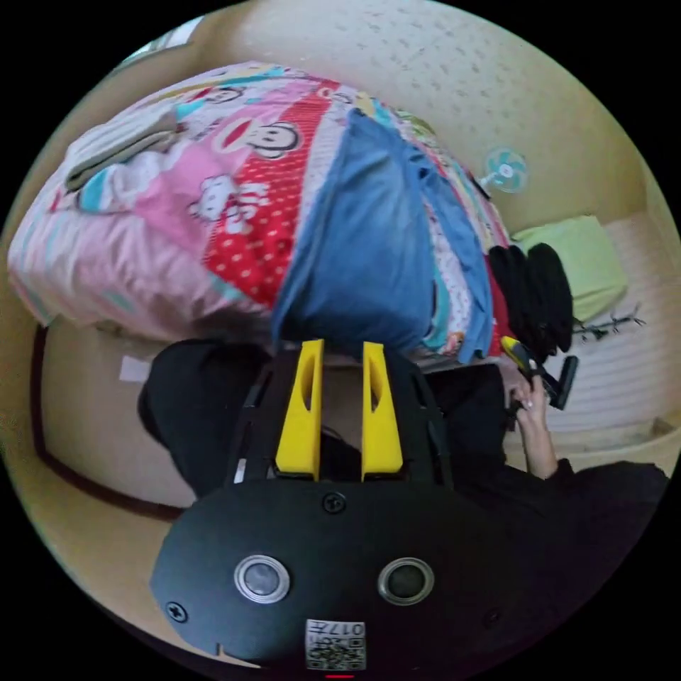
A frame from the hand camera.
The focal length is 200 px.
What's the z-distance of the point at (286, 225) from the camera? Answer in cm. About 20.6cm from the camera.
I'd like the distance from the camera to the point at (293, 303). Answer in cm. About 21.7cm.
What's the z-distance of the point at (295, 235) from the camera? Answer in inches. Depth: 8.3in.
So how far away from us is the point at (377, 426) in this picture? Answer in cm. Depth: 7.4cm.
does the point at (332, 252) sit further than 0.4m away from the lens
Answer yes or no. No
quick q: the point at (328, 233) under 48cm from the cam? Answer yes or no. Yes
